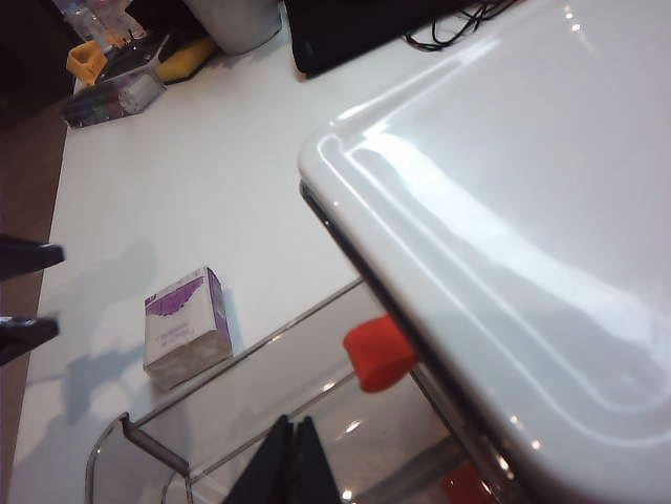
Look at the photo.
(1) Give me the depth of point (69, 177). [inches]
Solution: 28.1 in
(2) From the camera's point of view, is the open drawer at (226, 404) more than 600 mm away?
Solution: No
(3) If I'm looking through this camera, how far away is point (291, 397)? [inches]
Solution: 11.1 in
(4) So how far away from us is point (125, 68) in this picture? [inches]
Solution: 34.2 in
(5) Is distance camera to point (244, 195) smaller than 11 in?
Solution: No
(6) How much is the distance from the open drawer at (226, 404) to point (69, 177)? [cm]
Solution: 57.2 cm
